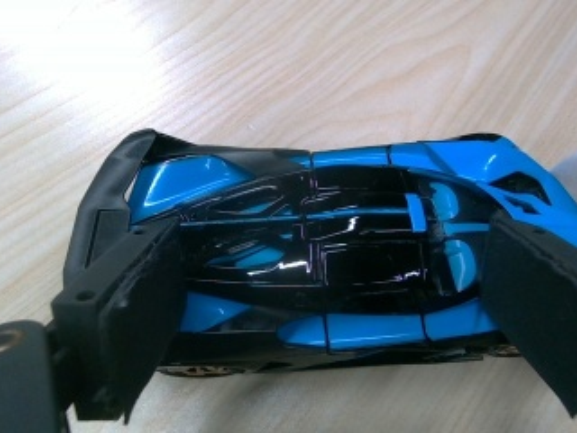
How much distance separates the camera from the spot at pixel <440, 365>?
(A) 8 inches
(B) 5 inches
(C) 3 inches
B
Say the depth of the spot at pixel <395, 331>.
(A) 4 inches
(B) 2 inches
A
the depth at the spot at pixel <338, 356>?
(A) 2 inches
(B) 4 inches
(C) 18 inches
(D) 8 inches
B
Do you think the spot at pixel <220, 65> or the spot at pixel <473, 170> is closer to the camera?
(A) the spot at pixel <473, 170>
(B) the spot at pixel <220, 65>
A
